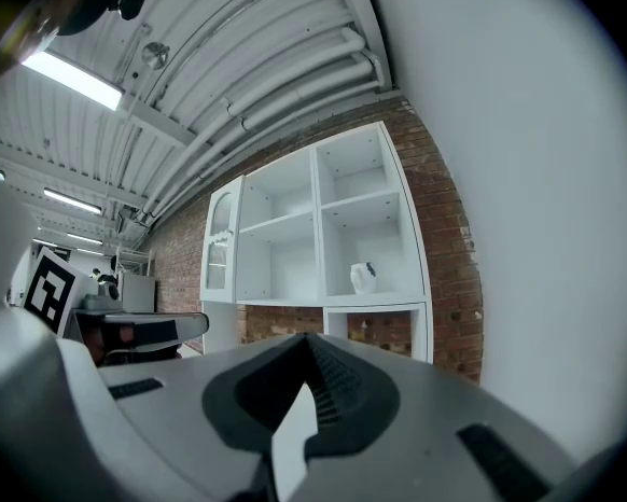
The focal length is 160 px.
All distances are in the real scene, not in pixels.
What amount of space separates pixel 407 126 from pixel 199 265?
2.041 meters

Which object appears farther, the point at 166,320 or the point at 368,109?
the point at 368,109

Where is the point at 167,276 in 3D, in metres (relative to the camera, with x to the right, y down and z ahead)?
(-2.094, 0.360, 1.830)

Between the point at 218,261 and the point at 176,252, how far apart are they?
174.2 cm

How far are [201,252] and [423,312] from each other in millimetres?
1776

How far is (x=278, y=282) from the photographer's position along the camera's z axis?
0.854 meters

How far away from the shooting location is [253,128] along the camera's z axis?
3.671 feet

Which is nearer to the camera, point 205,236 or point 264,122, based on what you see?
point 205,236

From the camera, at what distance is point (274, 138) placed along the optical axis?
4.259ft

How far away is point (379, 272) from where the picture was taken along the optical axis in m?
0.651

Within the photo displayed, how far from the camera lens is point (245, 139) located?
124.4 centimetres

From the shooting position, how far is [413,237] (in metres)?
0.409

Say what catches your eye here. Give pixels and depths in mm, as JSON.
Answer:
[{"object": "cup", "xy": [363, 277], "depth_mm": 477}]

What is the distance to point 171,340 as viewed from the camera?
109 mm

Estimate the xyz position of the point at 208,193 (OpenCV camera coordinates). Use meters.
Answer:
(-1.245, -0.695, 1.669)

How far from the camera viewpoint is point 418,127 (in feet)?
2.473

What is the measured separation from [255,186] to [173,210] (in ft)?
8.320

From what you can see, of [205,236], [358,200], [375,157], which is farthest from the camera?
[205,236]
